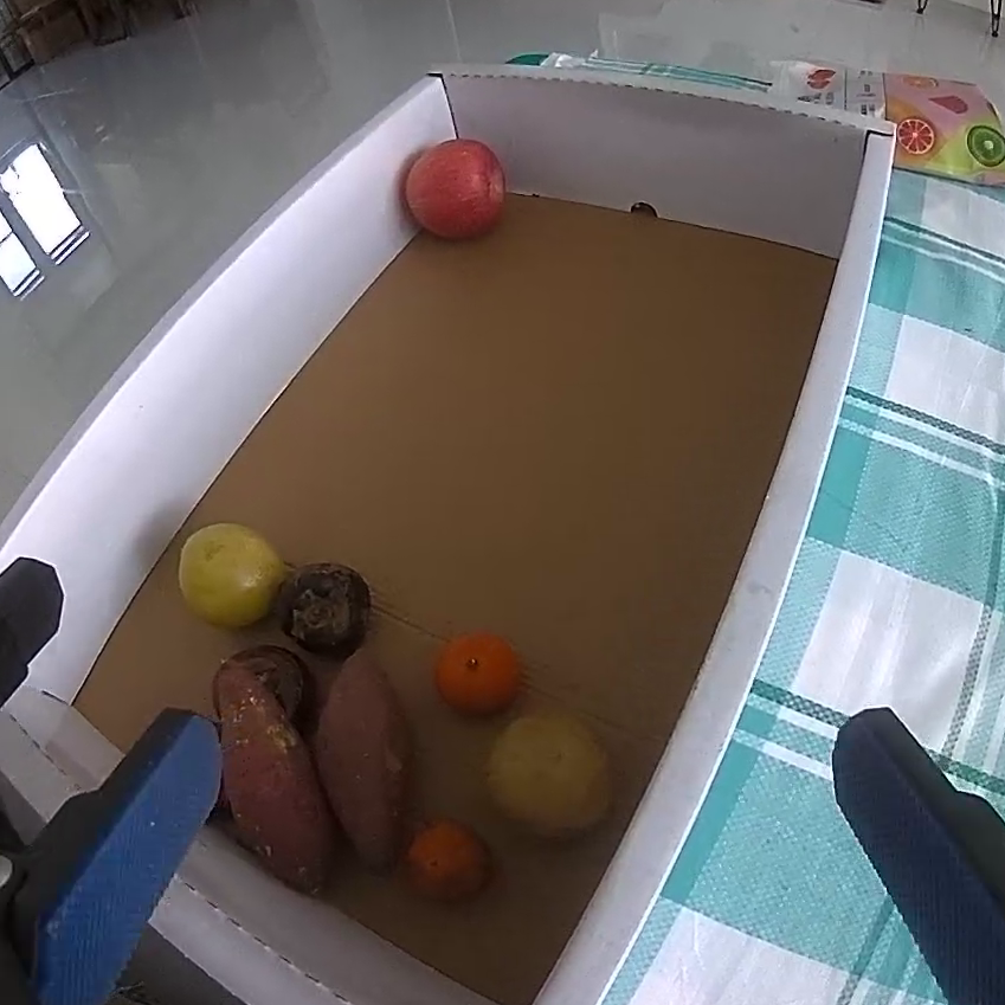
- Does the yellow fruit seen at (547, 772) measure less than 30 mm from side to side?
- No.
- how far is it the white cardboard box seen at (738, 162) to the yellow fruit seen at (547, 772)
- Straight-line distance, the white cardboard box seen at (738, 162) to the yellow fruit seen at (547, 772): 356 mm.
